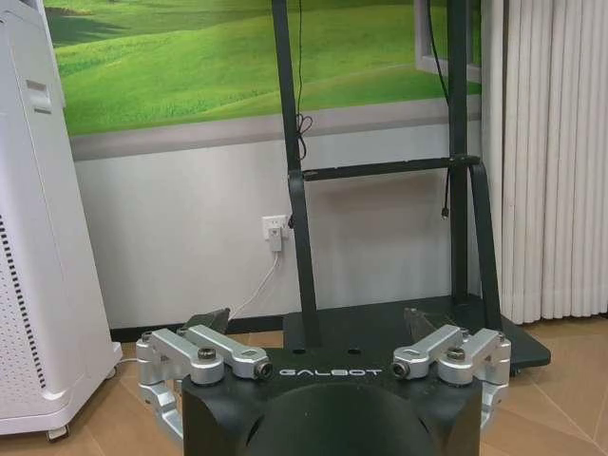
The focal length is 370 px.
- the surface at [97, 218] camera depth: 1.3 m
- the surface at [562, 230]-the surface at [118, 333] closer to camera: the surface at [562, 230]
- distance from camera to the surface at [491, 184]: 1.2 m
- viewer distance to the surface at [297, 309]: 1.4 m
